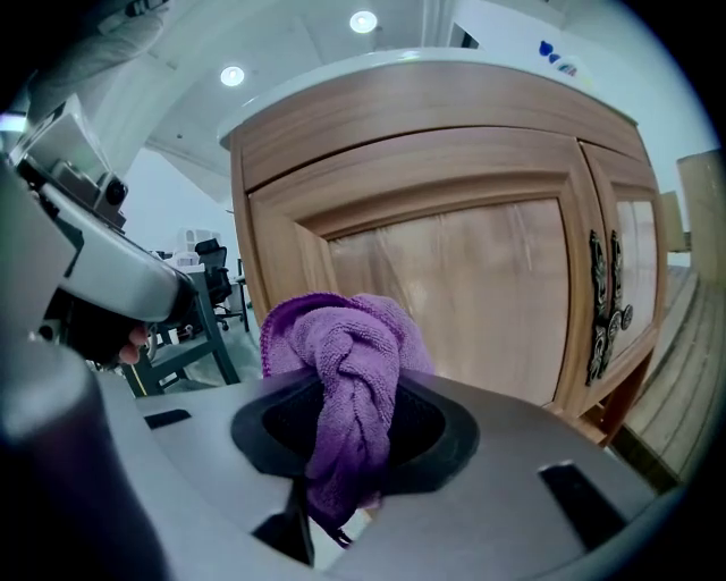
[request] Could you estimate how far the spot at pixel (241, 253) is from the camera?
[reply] approximately 11cm
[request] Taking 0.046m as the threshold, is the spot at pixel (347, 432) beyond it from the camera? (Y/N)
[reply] Y
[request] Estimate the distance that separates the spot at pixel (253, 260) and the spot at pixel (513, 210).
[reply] approximately 17cm
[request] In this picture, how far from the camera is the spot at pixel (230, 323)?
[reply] approximately 159cm
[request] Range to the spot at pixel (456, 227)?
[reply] approximately 9cm
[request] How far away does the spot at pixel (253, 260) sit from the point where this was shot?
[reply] approximately 10cm
